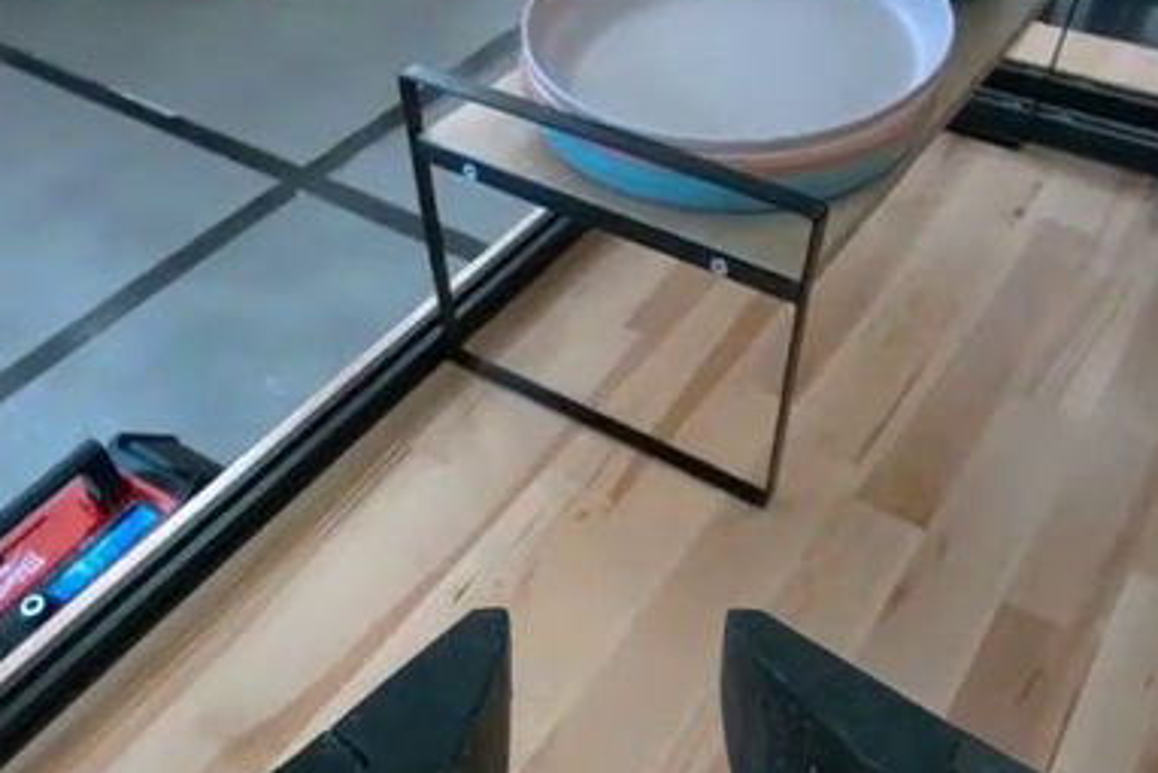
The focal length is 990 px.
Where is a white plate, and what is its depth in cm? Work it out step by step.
Location: (738, 40)
Opposite edges: (522, 40), (950, 40)
Size in pixels = 950 - 522 = 428 px
True size ≈ 18.2 cm
Depth = focal length · true size / size in pixels = 990 · 18.2 / 428 = 42.1 cm
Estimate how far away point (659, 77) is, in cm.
44.0
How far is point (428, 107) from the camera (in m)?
0.440
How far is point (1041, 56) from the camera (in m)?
0.744
